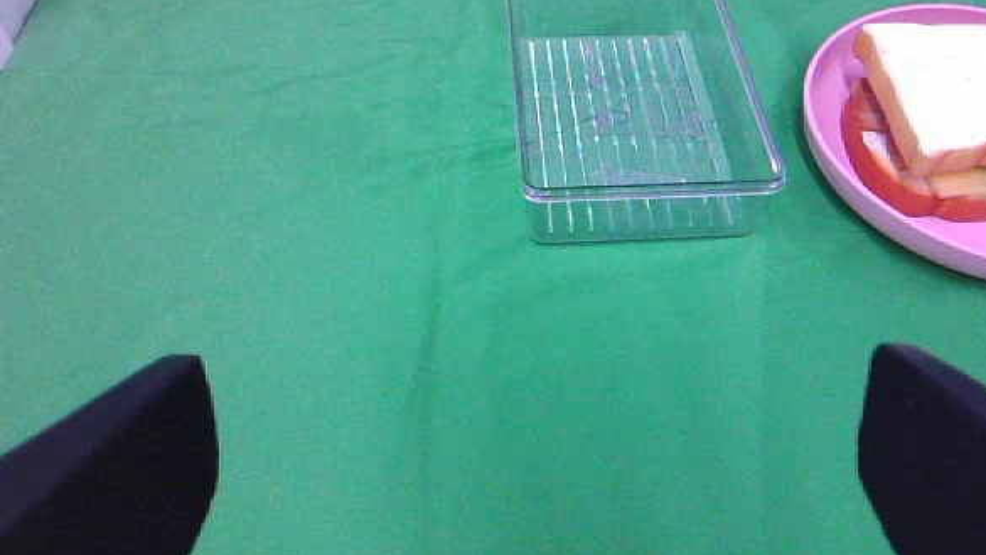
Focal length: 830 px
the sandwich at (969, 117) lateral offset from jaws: right: 23.5 cm
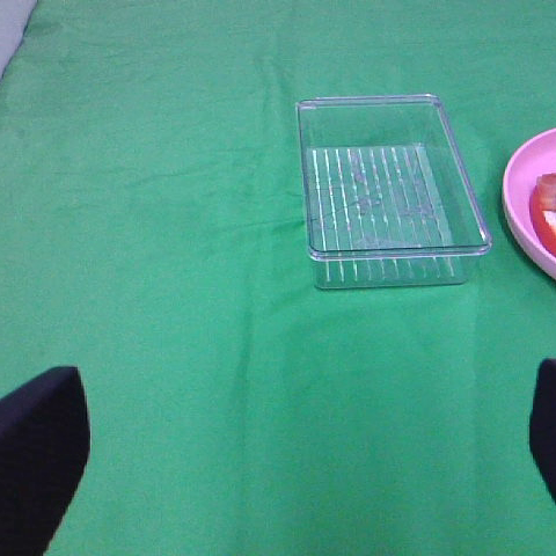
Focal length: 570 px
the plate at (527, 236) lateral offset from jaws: right: 17.5 cm
